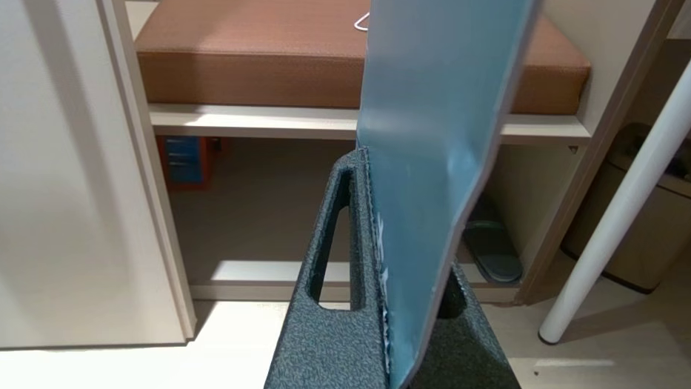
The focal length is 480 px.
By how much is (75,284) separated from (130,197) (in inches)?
8.58

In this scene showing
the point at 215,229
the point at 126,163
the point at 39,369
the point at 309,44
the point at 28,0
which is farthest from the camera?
the point at 215,229

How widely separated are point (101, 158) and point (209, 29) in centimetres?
25.8

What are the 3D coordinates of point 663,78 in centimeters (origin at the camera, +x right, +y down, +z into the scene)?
(48.5, -17.7, 74.9)

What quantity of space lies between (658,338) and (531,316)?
25.0 centimetres

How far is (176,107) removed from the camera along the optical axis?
2.353 ft

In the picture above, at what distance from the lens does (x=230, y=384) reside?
835 mm

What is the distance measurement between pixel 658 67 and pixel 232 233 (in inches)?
31.86

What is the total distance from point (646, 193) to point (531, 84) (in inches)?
8.71

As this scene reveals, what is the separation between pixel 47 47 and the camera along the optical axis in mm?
505

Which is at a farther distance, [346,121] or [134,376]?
[134,376]

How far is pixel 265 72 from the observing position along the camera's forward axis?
0.699 m

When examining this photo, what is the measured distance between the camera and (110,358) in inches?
33.45

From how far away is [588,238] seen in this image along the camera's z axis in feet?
3.368

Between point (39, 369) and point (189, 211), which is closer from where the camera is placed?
point (39, 369)

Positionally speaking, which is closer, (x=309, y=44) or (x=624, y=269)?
(x=309, y=44)

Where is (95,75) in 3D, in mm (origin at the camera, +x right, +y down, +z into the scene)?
(-284, -136, 531)

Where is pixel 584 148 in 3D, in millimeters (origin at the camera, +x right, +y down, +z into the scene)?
(365, -71, 748)

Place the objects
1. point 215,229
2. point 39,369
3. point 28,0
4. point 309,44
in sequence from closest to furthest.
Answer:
point 28,0 → point 309,44 → point 39,369 → point 215,229

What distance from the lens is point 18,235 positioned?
2.198 feet

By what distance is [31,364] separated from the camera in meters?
0.828

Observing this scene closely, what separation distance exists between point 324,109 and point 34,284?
53.5cm

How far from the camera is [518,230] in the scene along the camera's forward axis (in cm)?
97.1
